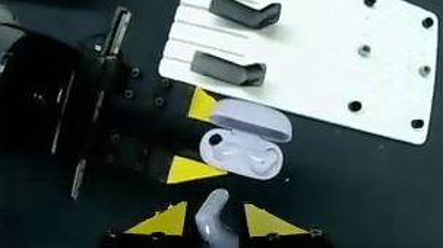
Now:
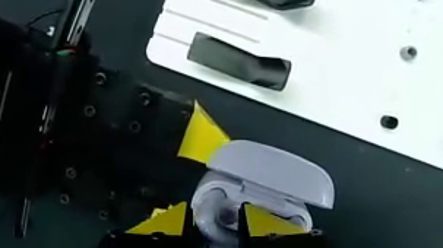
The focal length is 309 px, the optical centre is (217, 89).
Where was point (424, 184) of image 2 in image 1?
[395, 157]
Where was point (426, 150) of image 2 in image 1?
[393, 128]
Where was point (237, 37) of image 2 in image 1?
[226, 53]
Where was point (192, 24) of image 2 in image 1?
[191, 46]
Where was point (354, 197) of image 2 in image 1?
[332, 174]
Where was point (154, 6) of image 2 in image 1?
[161, 36]
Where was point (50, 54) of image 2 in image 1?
[103, 58]
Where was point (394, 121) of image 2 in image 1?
[358, 105]
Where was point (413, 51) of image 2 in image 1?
[367, 48]
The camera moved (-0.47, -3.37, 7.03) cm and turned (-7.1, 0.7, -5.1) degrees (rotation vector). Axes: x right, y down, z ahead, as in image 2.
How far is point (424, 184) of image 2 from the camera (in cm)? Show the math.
Match in image 1: (395, 157)
Lens distortion: too large to triangulate
Depth by eye ≈ 23.0 cm
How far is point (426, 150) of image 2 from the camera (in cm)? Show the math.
Match in image 1: (393, 128)
Lens distortion: too large to triangulate
Depth by eye ≈ 22.4 cm
